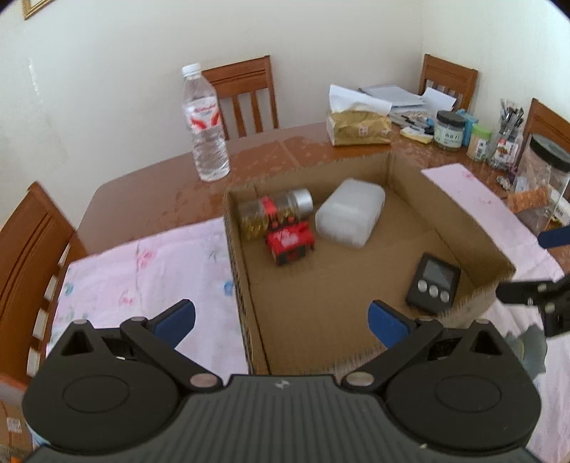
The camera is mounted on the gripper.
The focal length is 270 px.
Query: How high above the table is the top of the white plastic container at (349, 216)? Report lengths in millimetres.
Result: ~59 mm
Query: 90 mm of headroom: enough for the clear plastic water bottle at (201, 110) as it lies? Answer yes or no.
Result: no
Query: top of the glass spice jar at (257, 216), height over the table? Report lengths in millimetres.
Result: ~59 mm
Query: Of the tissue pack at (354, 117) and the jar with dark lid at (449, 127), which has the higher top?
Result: the tissue pack
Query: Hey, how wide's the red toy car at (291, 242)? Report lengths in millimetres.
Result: ~51 mm
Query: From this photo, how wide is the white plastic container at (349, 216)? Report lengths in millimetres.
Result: ~66 mm
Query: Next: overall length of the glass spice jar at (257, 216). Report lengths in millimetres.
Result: ~93 mm
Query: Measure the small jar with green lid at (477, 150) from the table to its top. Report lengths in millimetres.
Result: ~74 mm
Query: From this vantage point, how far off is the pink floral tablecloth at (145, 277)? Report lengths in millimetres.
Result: ~323 mm
